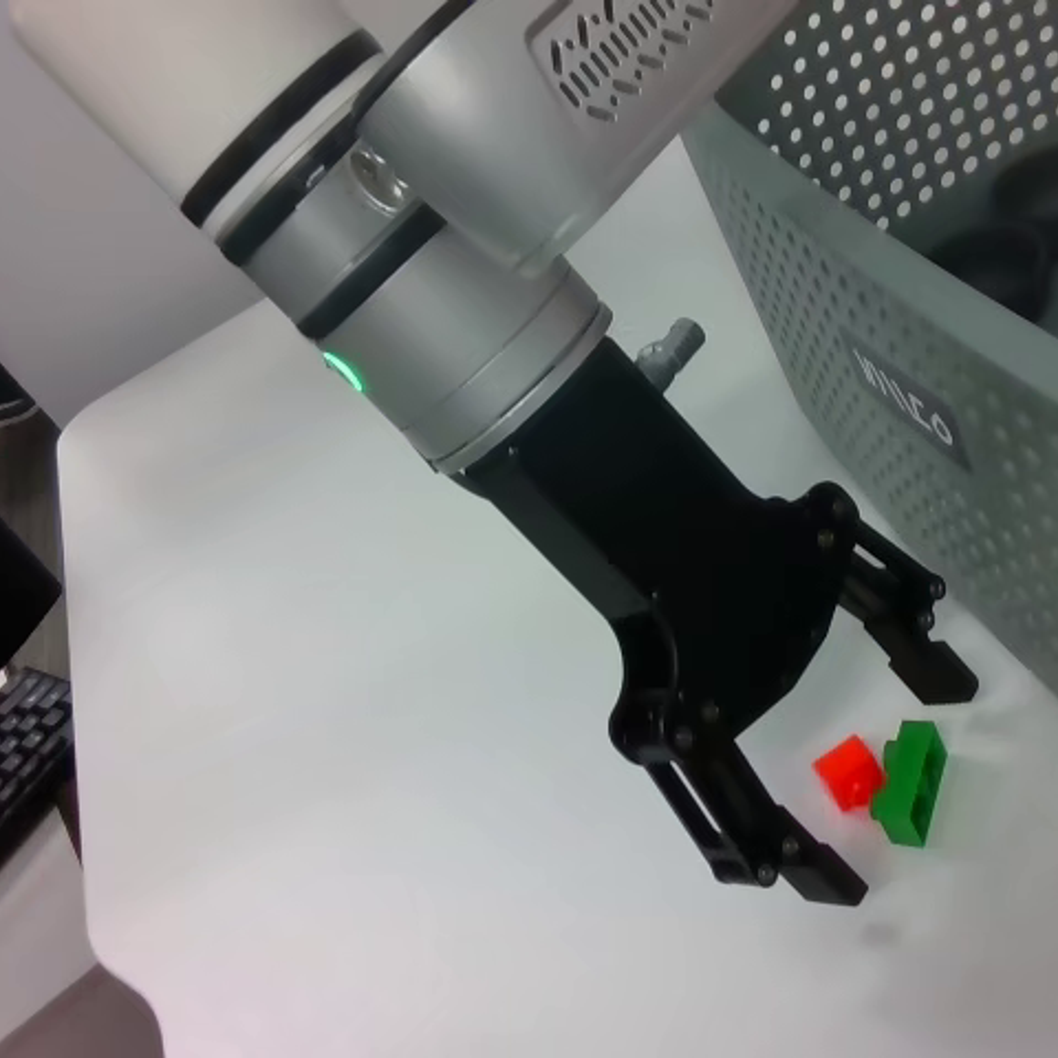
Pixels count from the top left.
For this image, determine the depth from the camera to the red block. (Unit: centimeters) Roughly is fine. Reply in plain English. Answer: 37 centimetres from the camera.
